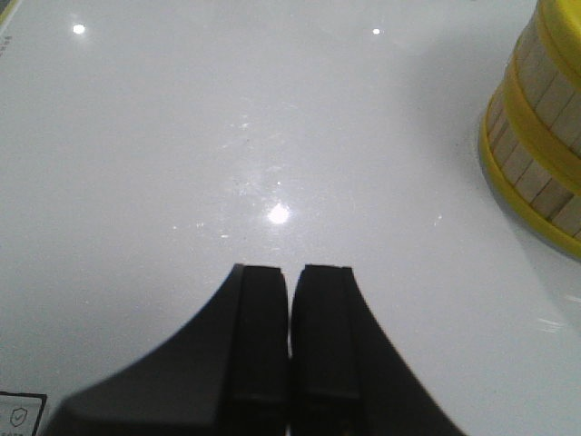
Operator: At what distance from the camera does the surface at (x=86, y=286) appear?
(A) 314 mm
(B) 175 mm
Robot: A
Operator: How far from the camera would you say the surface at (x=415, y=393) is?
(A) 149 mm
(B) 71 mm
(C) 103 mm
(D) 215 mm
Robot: B
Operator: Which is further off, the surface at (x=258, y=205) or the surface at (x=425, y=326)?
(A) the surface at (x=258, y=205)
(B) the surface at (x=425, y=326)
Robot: A
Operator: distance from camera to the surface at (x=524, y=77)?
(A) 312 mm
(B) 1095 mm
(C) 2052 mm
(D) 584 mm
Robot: A
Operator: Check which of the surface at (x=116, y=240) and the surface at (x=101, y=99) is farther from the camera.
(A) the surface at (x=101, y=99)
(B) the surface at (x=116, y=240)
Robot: A
